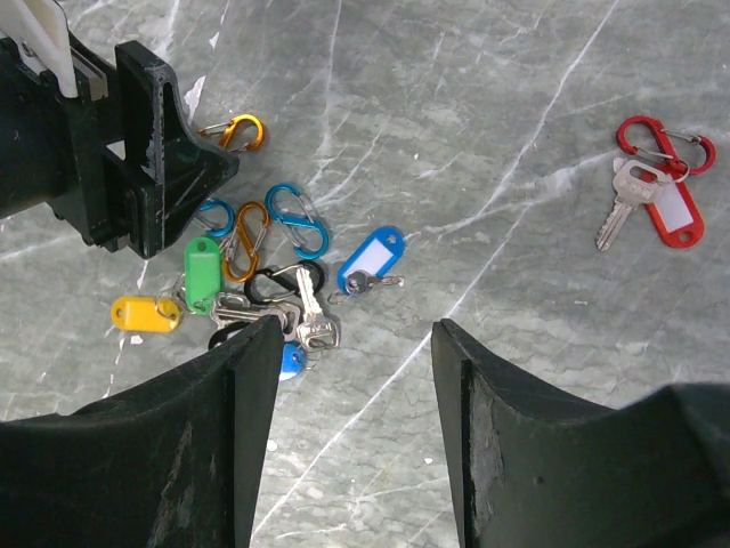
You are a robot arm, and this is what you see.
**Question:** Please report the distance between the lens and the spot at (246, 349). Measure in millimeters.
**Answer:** 110 mm

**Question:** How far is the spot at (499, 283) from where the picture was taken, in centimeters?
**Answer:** 26.2 cm

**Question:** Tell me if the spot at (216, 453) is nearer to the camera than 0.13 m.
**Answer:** Yes

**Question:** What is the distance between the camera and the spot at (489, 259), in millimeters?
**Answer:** 263 mm

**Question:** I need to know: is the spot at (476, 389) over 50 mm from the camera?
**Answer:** Yes

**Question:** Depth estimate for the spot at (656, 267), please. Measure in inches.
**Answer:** 9.9 in

